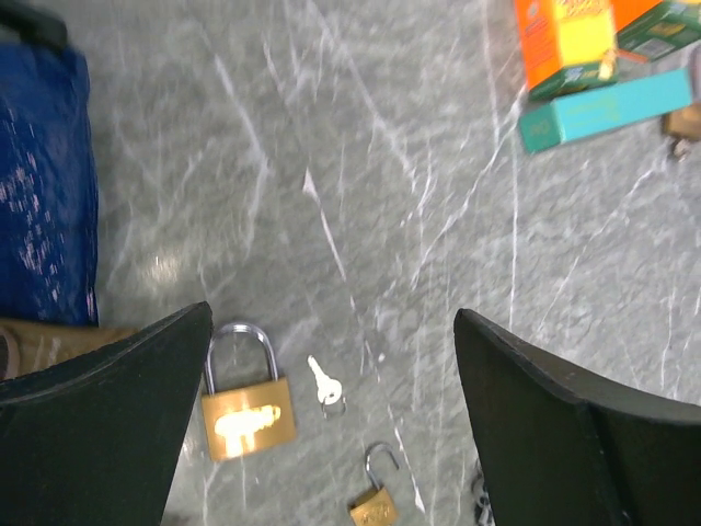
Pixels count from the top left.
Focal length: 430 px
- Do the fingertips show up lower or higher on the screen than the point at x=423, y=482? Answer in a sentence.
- The fingertips are higher in the photo.
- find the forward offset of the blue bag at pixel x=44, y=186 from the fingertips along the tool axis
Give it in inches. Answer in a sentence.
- The along-axis distance from the fingertips to the blue bag at pixel x=44, y=186 works out to 4.2 inches.
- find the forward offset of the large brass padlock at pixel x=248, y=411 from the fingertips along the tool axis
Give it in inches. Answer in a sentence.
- The along-axis distance from the fingertips to the large brass padlock at pixel x=248, y=411 works out to 1.6 inches.
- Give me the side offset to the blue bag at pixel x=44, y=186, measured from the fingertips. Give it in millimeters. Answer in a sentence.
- I need to move sideways to line up with the blue bag at pixel x=44, y=186, and the move is 172 millimeters to the left.
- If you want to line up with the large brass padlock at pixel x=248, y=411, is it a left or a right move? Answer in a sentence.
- Measured against the claw, the large brass padlock at pixel x=248, y=411 lies left.
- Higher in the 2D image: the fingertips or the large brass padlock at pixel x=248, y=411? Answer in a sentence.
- In the 2D image, the fingertips appear higher than the large brass padlock at pixel x=248, y=411.
